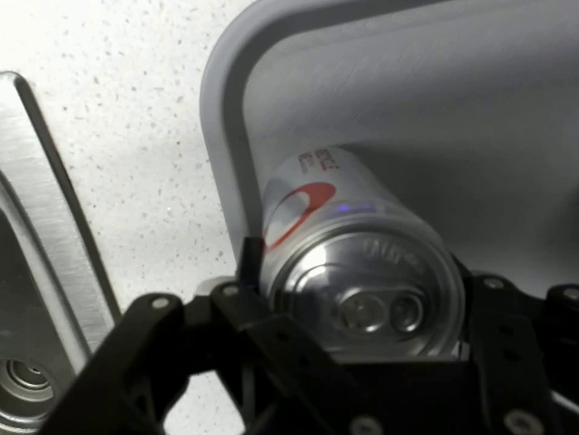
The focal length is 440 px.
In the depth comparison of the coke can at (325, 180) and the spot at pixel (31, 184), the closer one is the coke can at (325, 180).
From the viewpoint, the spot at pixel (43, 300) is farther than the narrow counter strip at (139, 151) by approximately 4.2 centimetres.
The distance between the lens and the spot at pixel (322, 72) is 22.3 centimetres.
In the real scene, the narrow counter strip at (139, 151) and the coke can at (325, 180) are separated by 12.4 centimetres, point to point.
